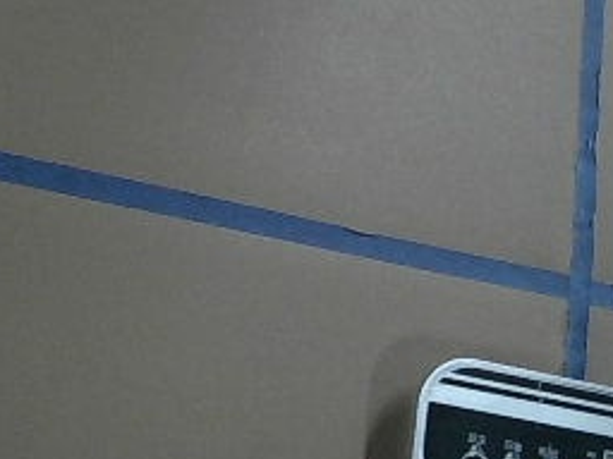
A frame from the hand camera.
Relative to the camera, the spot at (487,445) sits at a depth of 39.2cm.
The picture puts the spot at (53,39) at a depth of 38.2cm.
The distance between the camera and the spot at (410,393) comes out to 40.3cm.
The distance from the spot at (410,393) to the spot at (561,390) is 5.6cm.
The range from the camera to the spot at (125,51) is 39.1cm.
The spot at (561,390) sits 40.7cm from the camera.
